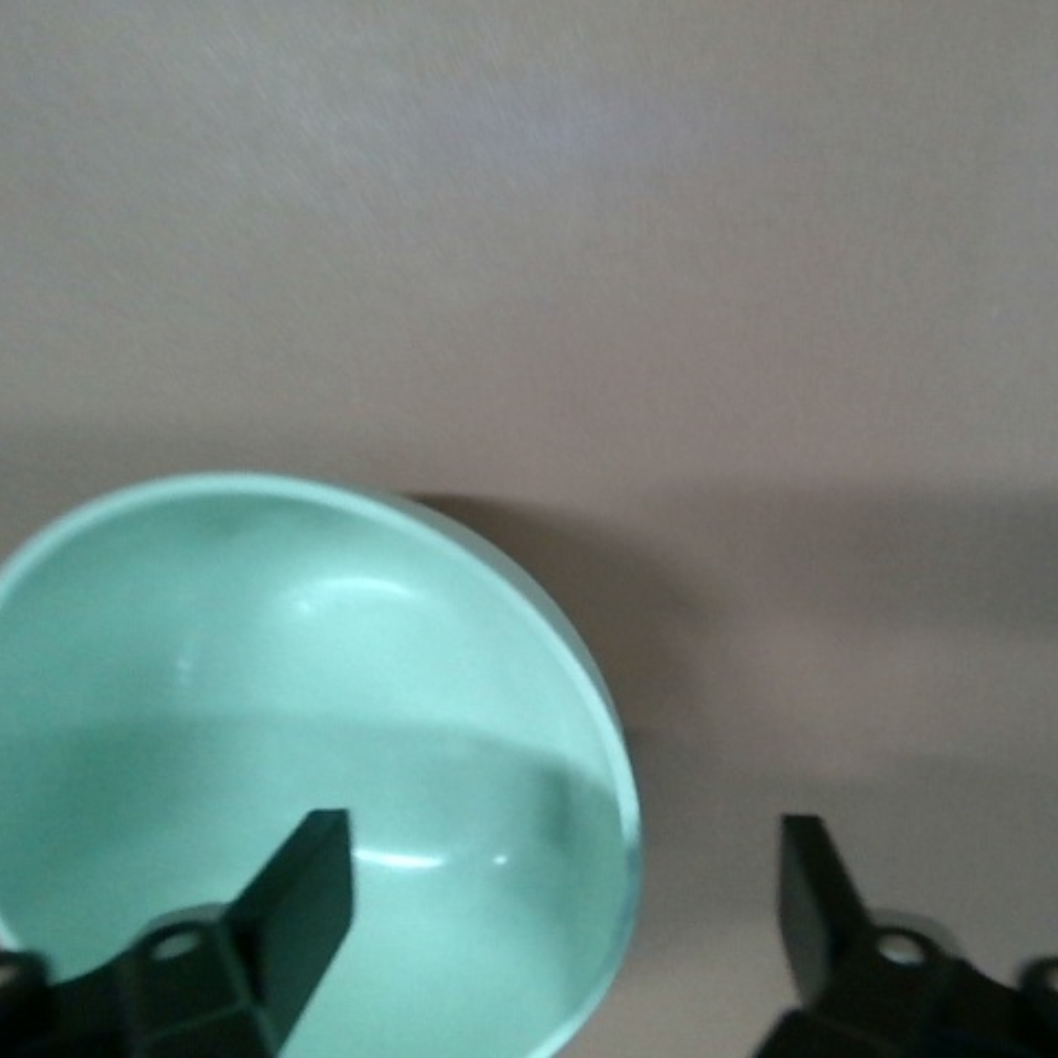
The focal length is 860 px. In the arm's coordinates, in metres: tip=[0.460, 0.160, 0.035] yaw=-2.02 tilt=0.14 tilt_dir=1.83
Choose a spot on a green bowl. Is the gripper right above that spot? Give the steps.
Green bowl: at (219, 655)
Where the gripper would land: (594, 768)
Error right in the picture ≈ -0.090 m
Error up in the picture ≈ 0.022 m
Picture right, in the arm's axes = (cos(yaw), sin(yaw)) = (cos(-2.02), sin(-2.02)) = (-0.434, -0.901)
Picture up, in the arm's axes = (-sin(yaw), cos(yaw)) = (0.901, -0.434)
Move = error right × picture right + error up × picture up = -0.090 × (-0.434, -0.901) + 0.022 × (0.901, -0.434) = (0.059, 0.072) m
New position = tip + move = (0.460, 0.160) + (0.059, 0.072) = (0.519, 0.232) m
Distance to move = √(0.059² + 0.072²) = 0.093 m
Lined up (within 0.02 m)? 0.093 ≥ 0.02, so no
